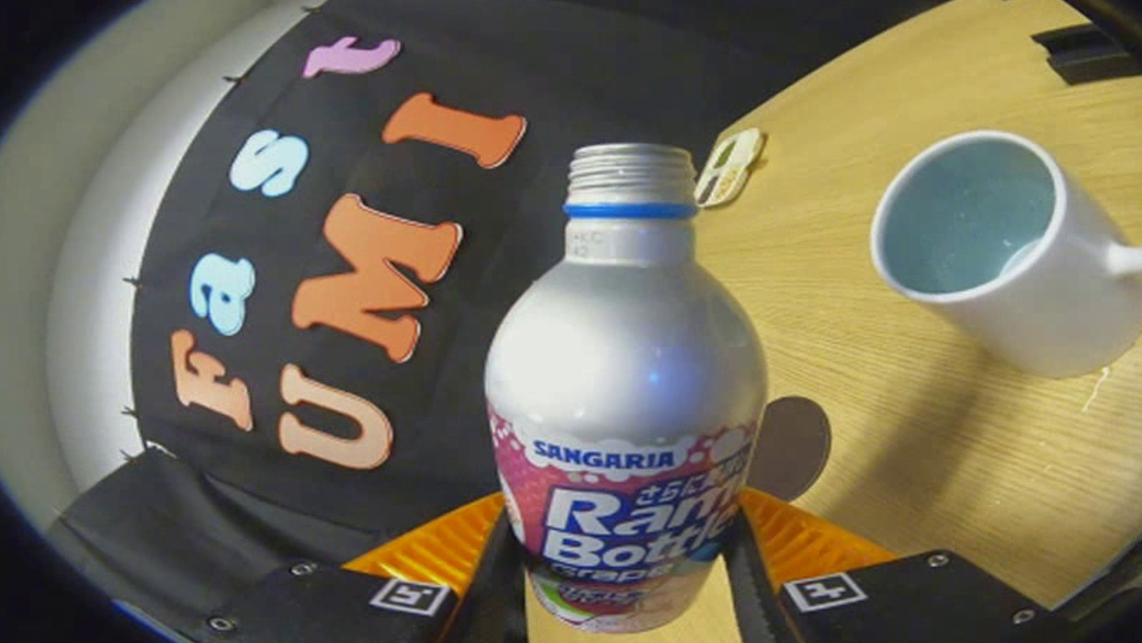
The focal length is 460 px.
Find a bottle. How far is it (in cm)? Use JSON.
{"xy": [628, 378], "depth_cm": 8.0}
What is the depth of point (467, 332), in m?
0.76
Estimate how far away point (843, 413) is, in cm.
19.9
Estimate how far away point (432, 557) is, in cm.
9.1
